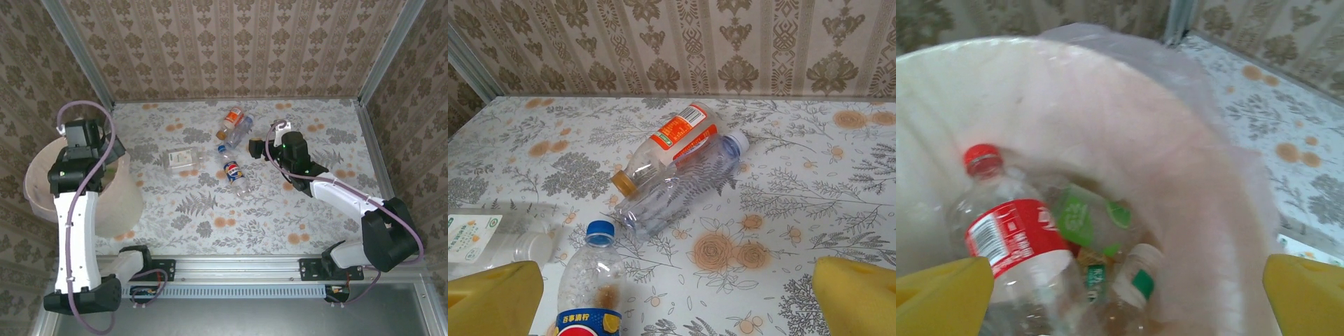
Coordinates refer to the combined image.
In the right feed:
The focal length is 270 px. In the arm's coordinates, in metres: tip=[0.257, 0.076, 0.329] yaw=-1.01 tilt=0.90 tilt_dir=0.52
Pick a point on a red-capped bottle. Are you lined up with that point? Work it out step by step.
Red-capped bottle: pixel (1011, 239)
Where the gripper would land if lowered vertically: (1117, 286)
Error right in the image ≈ -0.071 m
Error up in the image ≈ 0.026 m
Image right, in the arm's axes = (cos(yaw), sin(yaw)) = (cos(-1.01), sin(-1.01)) = (0.532, -0.847)
Image up, in the arm's axes = (-sin(yaw), cos(yaw)) = (0.847, 0.532)
Move = error right × image right + error up × image up = -0.071 × (0.532, -0.847) + 0.026 × (0.847, 0.532) = (-0.016, 0.074) m
New position = tip + move = (0.257, 0.076) + (-0.016, 0.074) = (0.241, 0.150) m
Distance to move = √((-0.016)² + 0.074²) = 0.076 m
Lined up (within 0.02 m)? 0.076 ≥ 0.02, so no
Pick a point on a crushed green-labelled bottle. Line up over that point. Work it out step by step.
Crushed green-labelled bottle: pixel (1081, 220)
Where the gripper would land if lowered vertically: (1117, 286)
Error right in the image ≈ -0.037 m
Error up in the image ≈ 0.062 m
Image right, in the arm's axes = (cos(yaw), sin(yaw)) = (cos(-1.01), sin(-1.01)) = (0.532, -0.847)
Image up, in the arm's axes = (-sin(yaw), cos(yaw)) = (0.847, 0.532)
Move = error right × image right + error up × image up = -0.037 × (0.532, -0.847) + 0.062 × (0.847, 0.532) = (0.033, 0.064) m
New position = tip + move = (0.257, 0.076) + (0.033, 0.064) = (0.290, 0.140) m
Distance to move = √(0.033² + 0.064²) = 0.072 m
Lined up already (within 0.02 m)? 0.072 ≥ 0.02, so no
